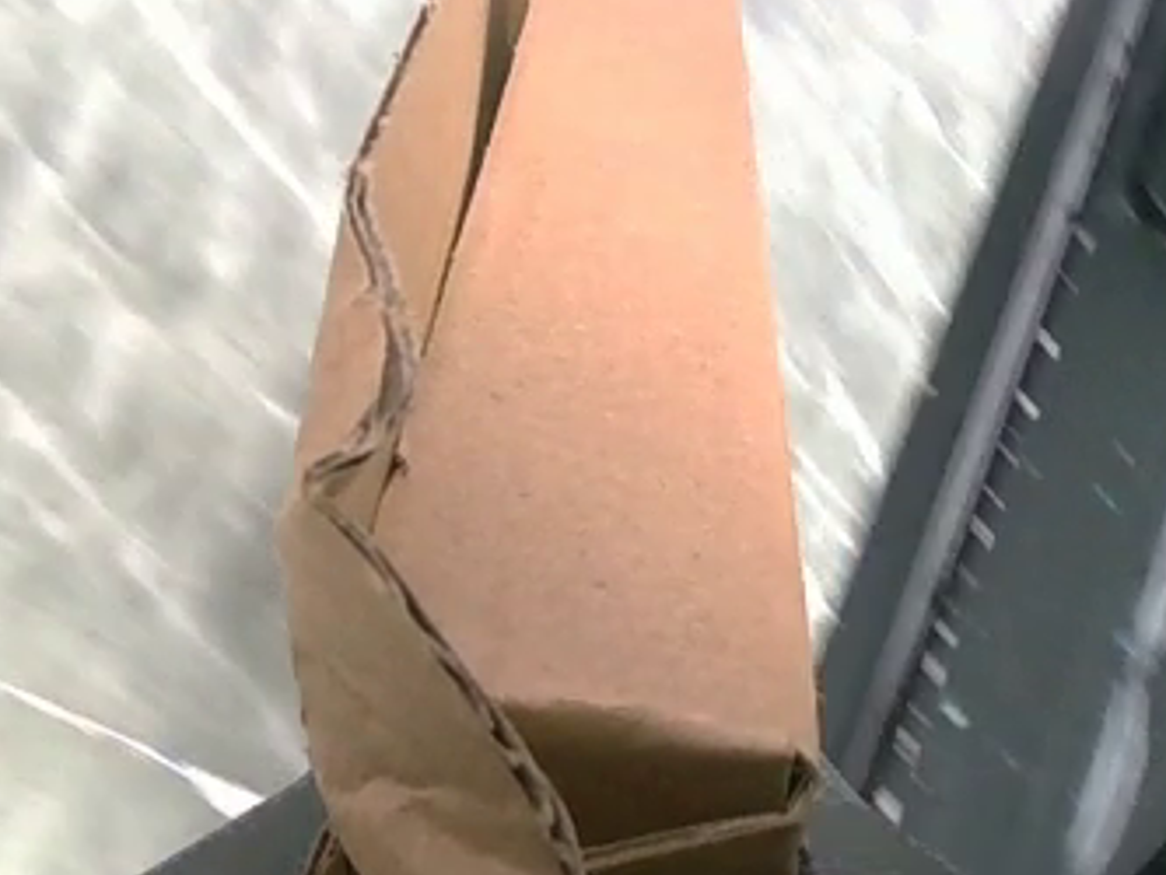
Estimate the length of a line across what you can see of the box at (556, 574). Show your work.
Actual size ≈ 3.4 cm
Edge pixels: (288, 574), (800, 574)
Apparent size = 800 − 288 = 512 px
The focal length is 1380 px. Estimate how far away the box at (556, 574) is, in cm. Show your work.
Depth = focal length × actual size ÷ apparent size = 1380 × 3.4 ÷ 512 = 9.2 cm
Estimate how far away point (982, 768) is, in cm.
36.6
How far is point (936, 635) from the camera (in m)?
0.367
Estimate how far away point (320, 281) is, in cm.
30.4
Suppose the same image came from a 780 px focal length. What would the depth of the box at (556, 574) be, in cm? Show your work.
Depth = focal length × actual size ÷ apparent size = 780 × 3.4 ÷ 512 = 5.2 cm
